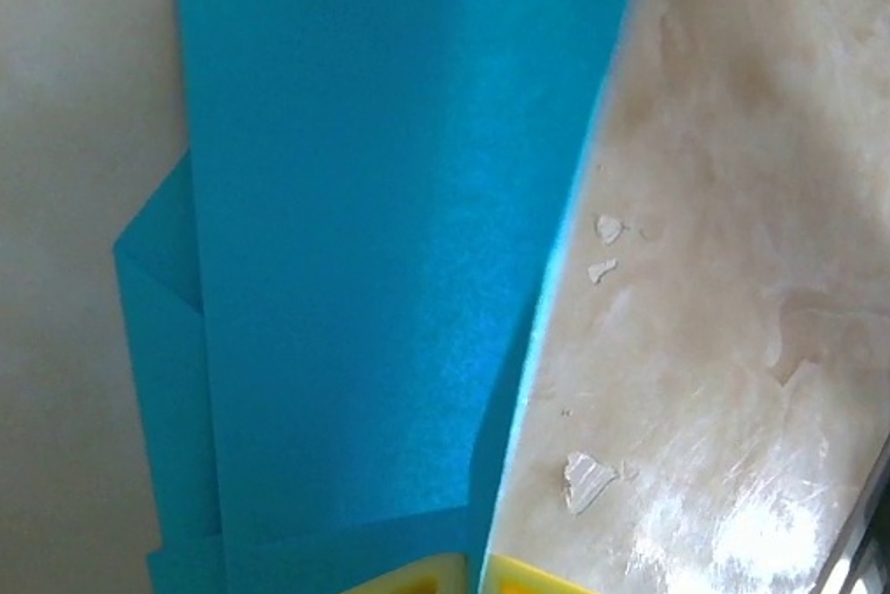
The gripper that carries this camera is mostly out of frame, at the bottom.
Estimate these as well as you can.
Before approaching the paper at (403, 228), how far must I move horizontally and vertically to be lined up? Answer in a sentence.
Go 1.1 centimeters left and 3.6 centimeters up.
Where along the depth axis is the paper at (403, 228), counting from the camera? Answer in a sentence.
I'd say 12.0 centimeters.
